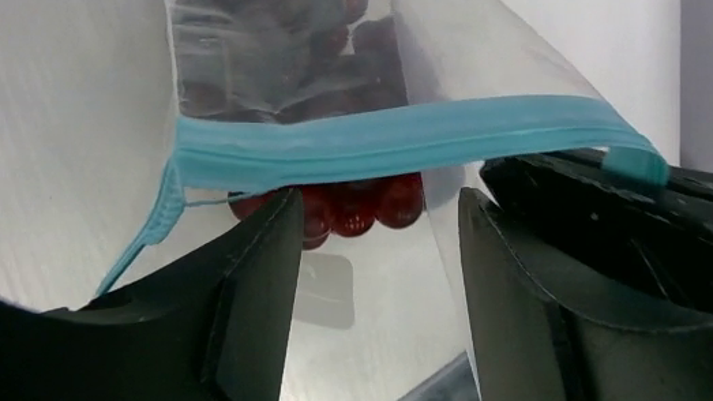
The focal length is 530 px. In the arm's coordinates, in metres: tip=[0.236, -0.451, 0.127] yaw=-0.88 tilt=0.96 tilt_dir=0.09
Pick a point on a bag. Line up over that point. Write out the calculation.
Bag: at (300, 14)
Where the gripper would land: (316, 183)
Error right in the image ≈ 0.032 m (as if seen from straight overhead; perspective puts the point's pixel left of the landing spot)
Error up in the image ≈ 0.061 m
Image right, in the arm's axes = (cos(yaw), sin(yaw)) = (cos(-0.88), sin(-0.88)) = (0.637, -0.771)
Image up, in the arm's axes = (-sin(yaw), cos(yaw)) = (0.771, 0.637)
Move = error right * image right + error up * image up = 0.032 * (0.637, -0.771) + 0.061 * (0.771, 0.637) = (0.067, 0.014) m
Target = tip + move = (0.236, -0.451) + (0.067, 0.014) = (0.303, -0.437) m
Distance to move = sqrt(0.067^2 + 0.014^2) = 0.068 m
Lined up already (within 0.02 m)? 0.068 >= 0.02, so no
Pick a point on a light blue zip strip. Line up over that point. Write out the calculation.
Light blue zip strip: at (246, 157)
Where the gripper would land: (316, 183)
Error right in the image ≈ -0.050 m
Error up in the image ≈ 0.022 m
Image right, in the arm's axes = (cos(yaw), sin(yaw)) = (cos(-0.88), sin(-0.88)) = (0.637, -0.771)
Image up, in the arm's axes = (-sin(yaw), cos(yaw)) = (0.771, 0.637)
Move = error right * image right + error up * image up = -0.050 * (0.637, -0.771) + 0.022 * (0.771, 0.637) = (-0.015, 0.053) m
Target = tip + move = (0.236, -0.451) + (-0.015, 0.053) = (0.221, -0.398) m
Distance to move = sqrt((-0.015)^2 + 0.053^2) = 0.055 m
Lined up already (within 0.02 m)? 0.055 >= 0.02, so no
